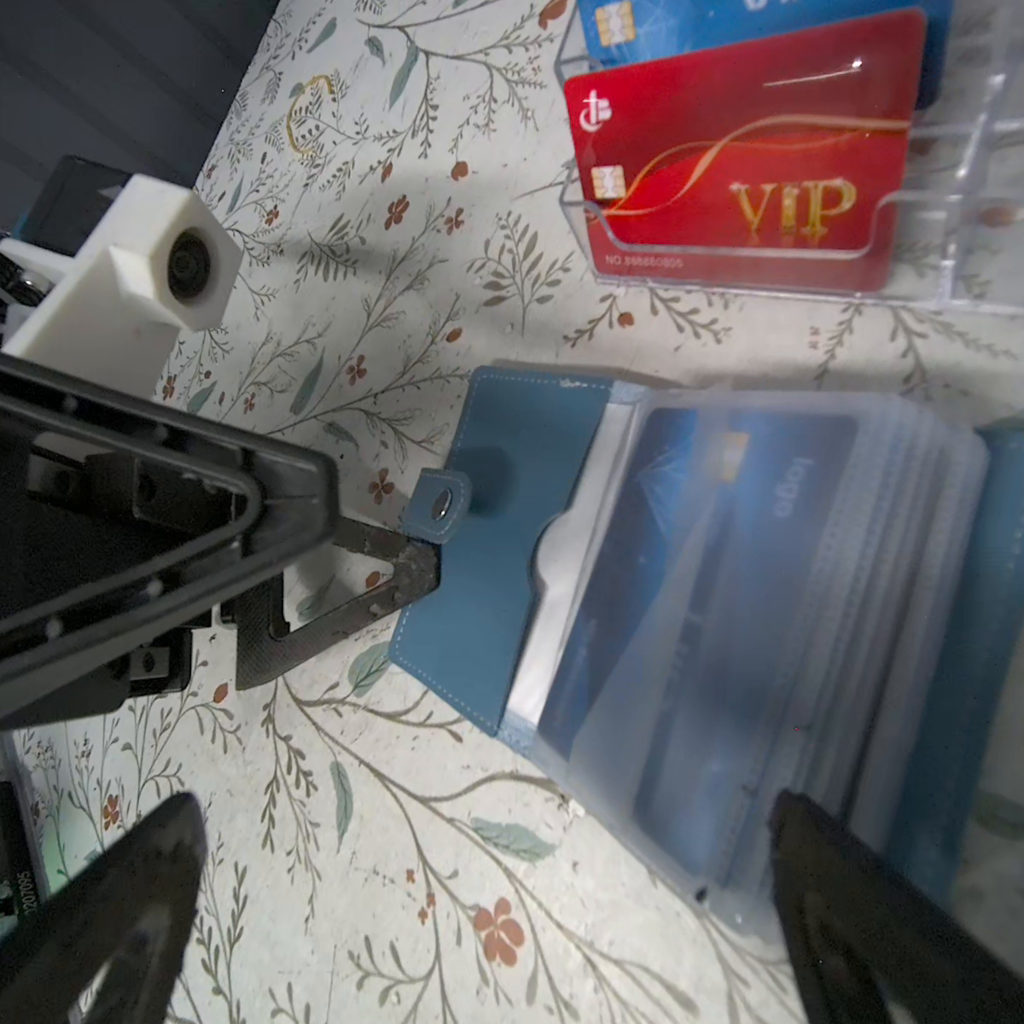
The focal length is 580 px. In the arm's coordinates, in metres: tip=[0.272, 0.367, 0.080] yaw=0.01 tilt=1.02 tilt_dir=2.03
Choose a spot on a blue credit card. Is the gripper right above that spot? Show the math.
Blue credit card: at (693, 568)
Where the gripper would land: (596, 810)
Offset right in the image ≈ 0.029 m
Offset up in the image ≈ 0.046 m
Image right, in the arm's axes = (cos(yaw), sin(yaw)) = (cos(0.01), sin(0.01)) = (1.000, 0.010)
Image up, in the arm's axes = (-sin(yaw), cos(yaw)) = (-0.010, 1.000)
Move = offset right × image right + offset up × image up = 0.029 × (1.000, 0.010) + 0.046 × (-0.010, 1.000) = (0.029, 0.046) m
New position = tip + move = (0.272, 0.367) + (0.029, 0.046) = (0.301, 0.413) m
Length of the move = √(0.029² + 0.046²) = 0.054 m
Lined up (within 0.02 m)? 0.054 ≥ 0.02, so no
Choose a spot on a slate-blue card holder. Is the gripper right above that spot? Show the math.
Slate-blue card holder: at (480, 568)
Where the gripper would land: (596, 810)
Offset right in the image ≈ -0.032 m
Offset up in the image ≈ 0.058 m
Image right, in the arm's axes = (cos(yaw), sin(yaw)) = (cos(0.01), sin(0.01)) = (1.000, 0.010)
Image up, in the arm's axes = (-sin(yaw), cos(yaw)) = (-0.010, 1.000)
Move = offset right × image right + offset up × image up = -0.032 × (1.000, 0.010) + 0.058 × (-0.010, 1.000) = (-0.033, 0.058) m
New position = tip + move = (0.272, 0.367) + (-0.033, 0.058) = (0.239, 0.425) m
Length of the move = √((-0.033)² + 0.058²) = 0.067 m
Lined up (within 0.02 m)? 0.067 ≥ 0.02, so no
